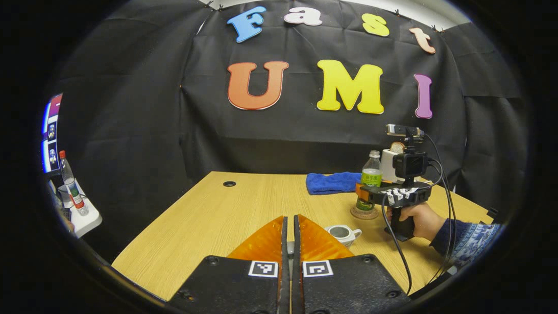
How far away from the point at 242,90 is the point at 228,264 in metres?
0.798

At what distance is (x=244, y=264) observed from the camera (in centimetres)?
6.7

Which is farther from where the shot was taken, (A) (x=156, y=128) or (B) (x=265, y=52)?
(B) (x=265, y=52)

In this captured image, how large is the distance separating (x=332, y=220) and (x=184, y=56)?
3.600ft

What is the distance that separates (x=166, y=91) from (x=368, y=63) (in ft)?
3.390

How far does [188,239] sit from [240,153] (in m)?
0.535

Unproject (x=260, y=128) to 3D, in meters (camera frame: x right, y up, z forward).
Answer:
(-0.086, 0.147, 0.741)

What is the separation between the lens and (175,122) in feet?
2.299

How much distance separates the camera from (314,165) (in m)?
0.751

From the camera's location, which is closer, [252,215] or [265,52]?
[252,215]

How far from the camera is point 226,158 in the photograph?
0.784 meters

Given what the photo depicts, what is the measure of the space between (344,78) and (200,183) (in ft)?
2.782

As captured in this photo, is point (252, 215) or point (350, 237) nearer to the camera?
point (350, 237)

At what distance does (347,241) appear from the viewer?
0.810 feet

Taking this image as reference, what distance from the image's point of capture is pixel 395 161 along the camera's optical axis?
26.3 cm

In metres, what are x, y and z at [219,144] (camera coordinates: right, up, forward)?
(-0.297, 0.070, 0.769)

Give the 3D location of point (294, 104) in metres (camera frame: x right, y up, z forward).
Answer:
(0.069, 0.275, 0.713)

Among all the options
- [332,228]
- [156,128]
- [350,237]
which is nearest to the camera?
[350,237]

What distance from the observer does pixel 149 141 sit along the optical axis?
0.569 m

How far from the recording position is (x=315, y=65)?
2.175 feet

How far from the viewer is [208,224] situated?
14.28 inches

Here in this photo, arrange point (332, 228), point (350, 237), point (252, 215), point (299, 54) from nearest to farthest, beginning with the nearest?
point (350, 237) < point (332, 228) < point (252, 215) < point (299, 54)

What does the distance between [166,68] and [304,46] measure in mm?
721
